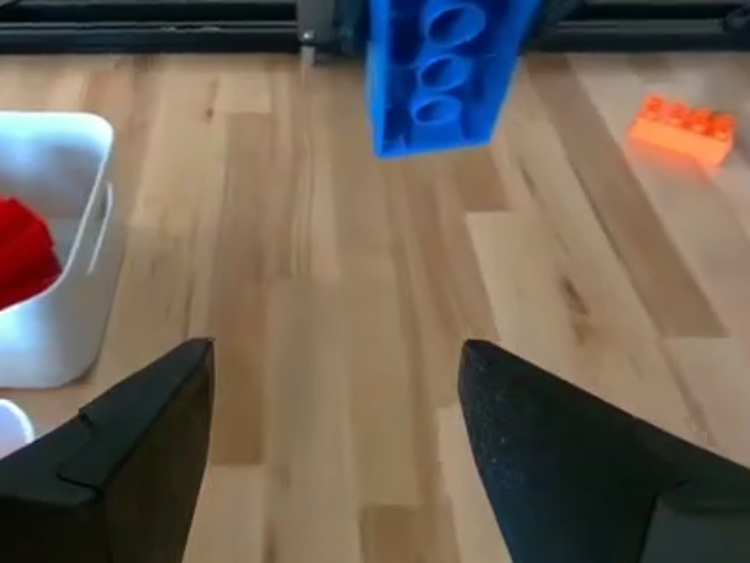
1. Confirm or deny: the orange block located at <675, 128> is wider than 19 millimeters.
yes
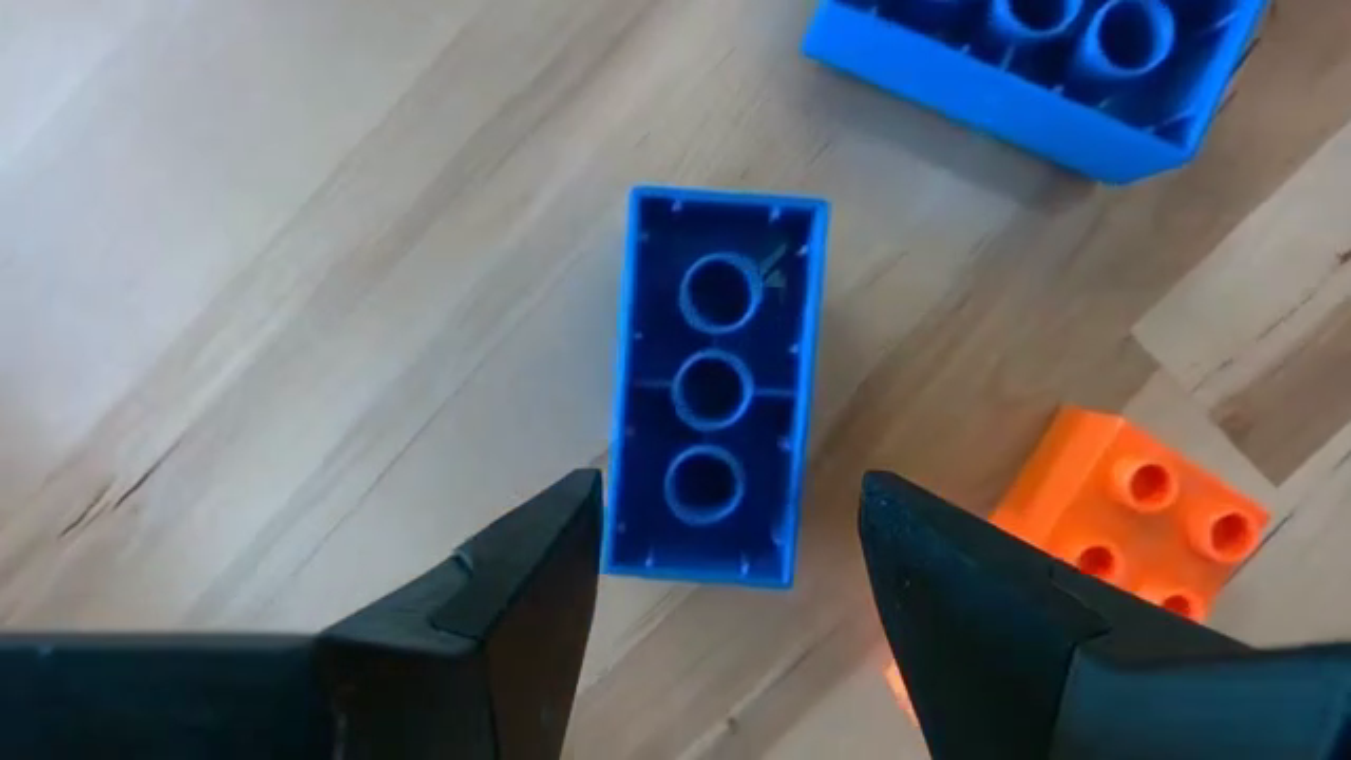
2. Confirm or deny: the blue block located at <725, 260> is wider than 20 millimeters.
yes
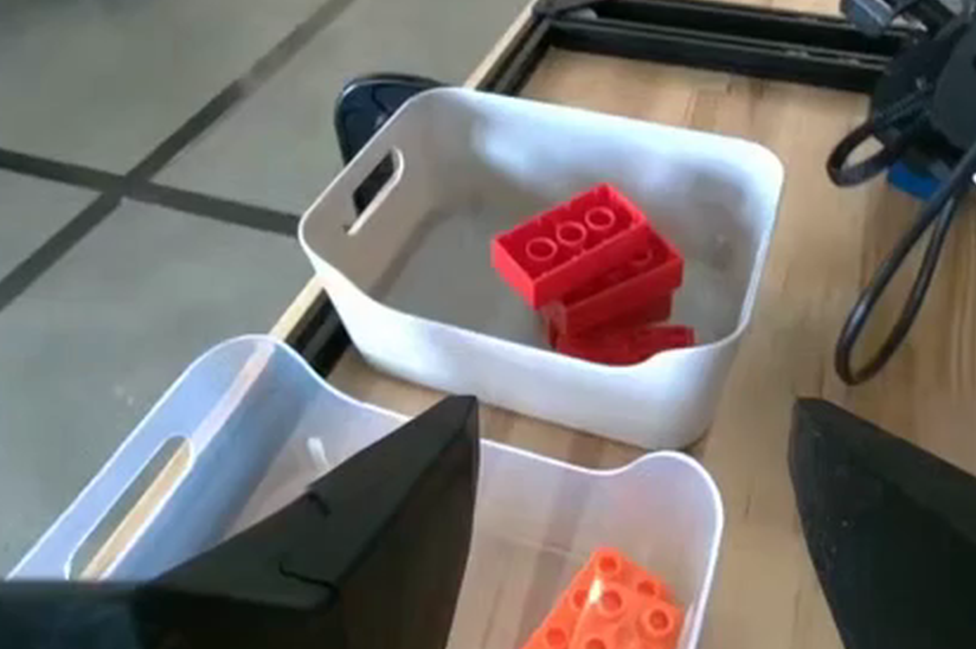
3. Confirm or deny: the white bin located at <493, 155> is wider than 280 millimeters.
no
